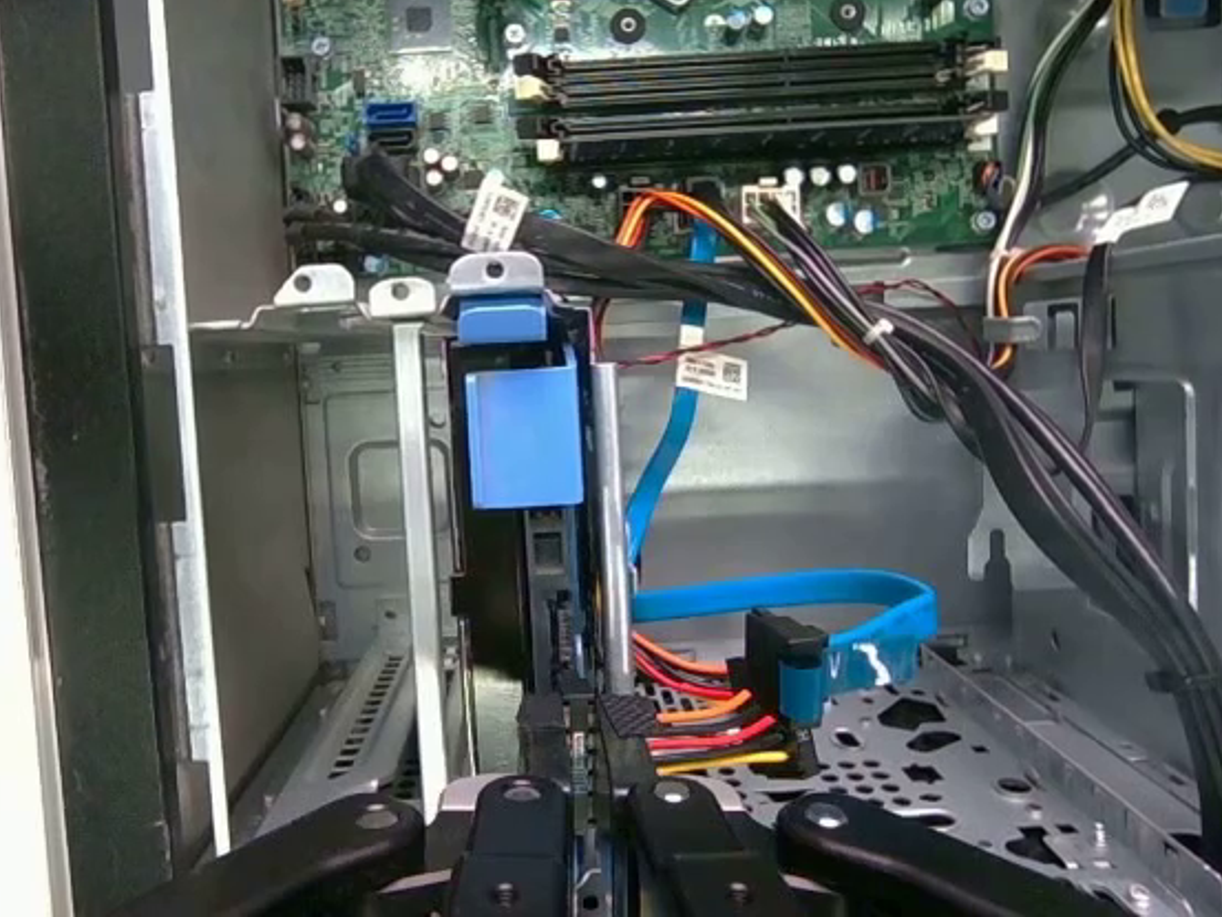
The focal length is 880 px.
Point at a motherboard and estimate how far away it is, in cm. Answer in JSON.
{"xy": [591, 27], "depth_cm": 29.9}
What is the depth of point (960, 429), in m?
0.238
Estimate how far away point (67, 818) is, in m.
0.154
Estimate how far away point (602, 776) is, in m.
0.128
